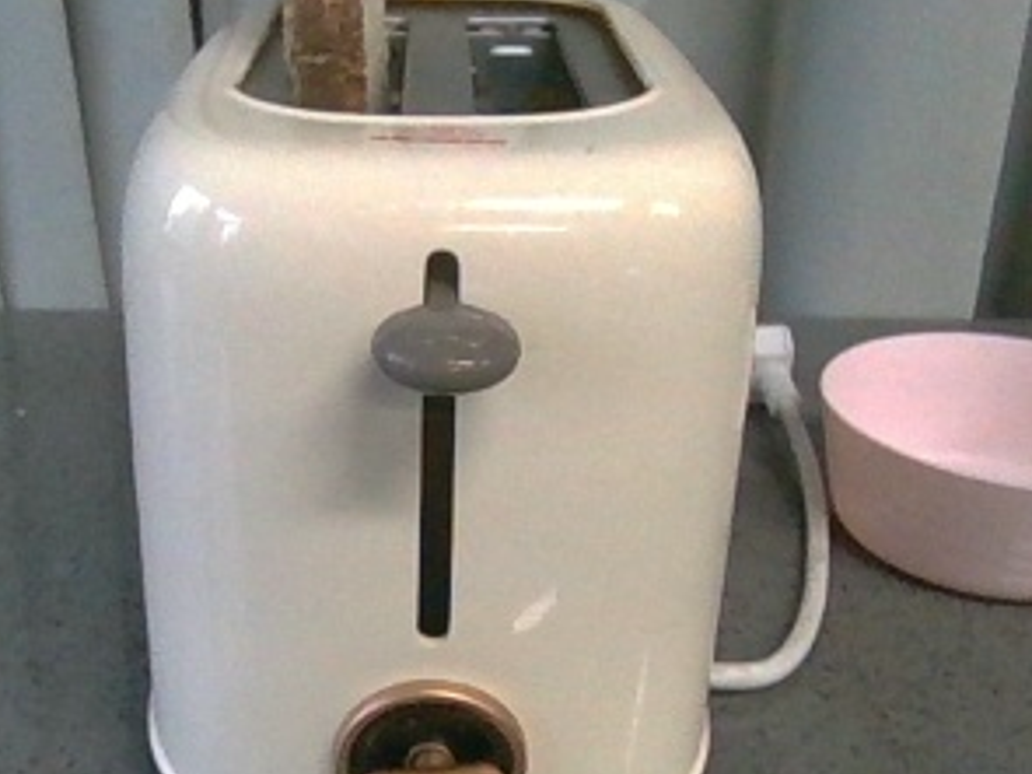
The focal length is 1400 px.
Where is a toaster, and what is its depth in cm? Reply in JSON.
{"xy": [439, 330], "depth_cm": 22.0}
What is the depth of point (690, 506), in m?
0.27
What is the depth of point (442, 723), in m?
0.28
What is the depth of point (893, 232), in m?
0.60
